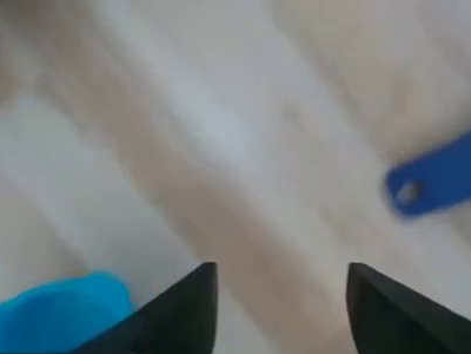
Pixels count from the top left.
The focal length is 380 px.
pointing at the light blue cup at (55,313): required horizontal and vertical move
Reply in plain English.
Answer:
Move the gripper 8.5 cm to the left and 3.2 cm down.
Is the gripper going to be short of the light blue cup at (55,313) even after moving 1.2 cm in the direction it points? Reply YES or NO.
Answer:
YES
